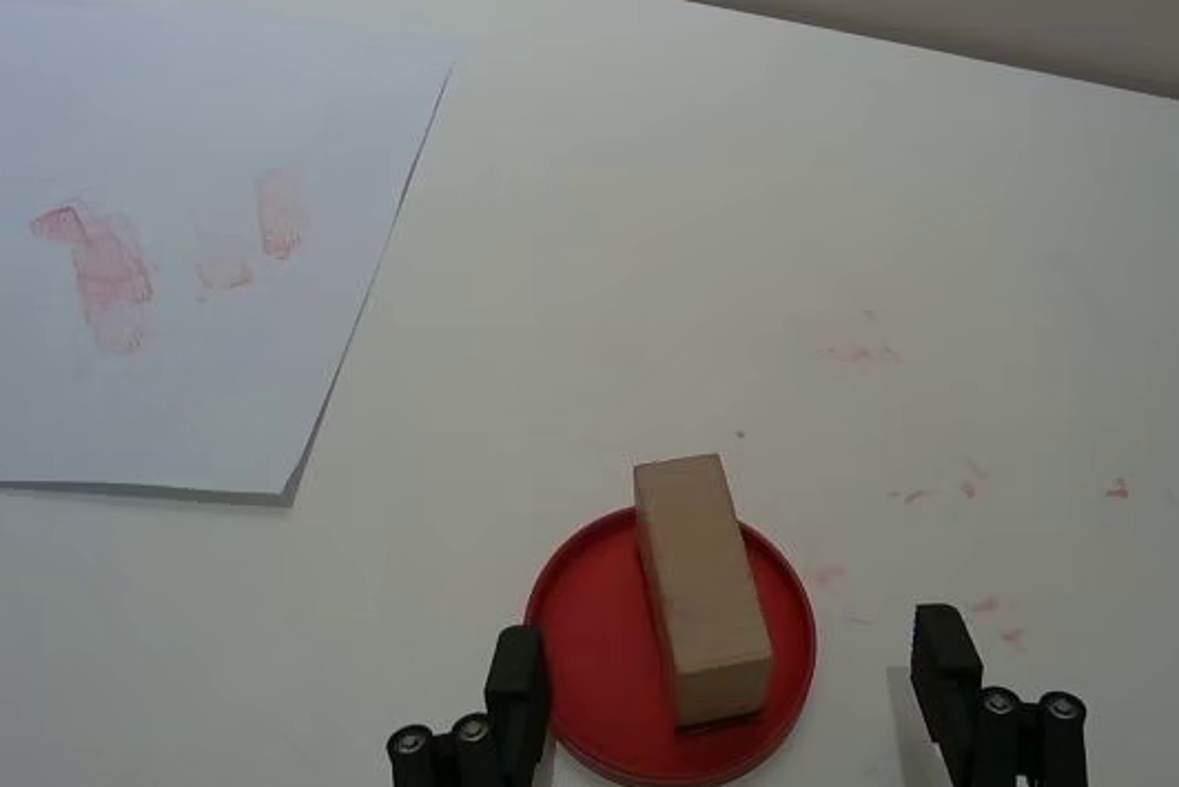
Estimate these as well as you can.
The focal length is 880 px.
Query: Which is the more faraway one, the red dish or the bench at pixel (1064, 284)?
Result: bench
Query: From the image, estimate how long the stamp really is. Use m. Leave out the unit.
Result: 0.055
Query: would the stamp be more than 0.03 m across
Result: Nope.
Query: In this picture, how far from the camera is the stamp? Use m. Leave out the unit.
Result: 0.170
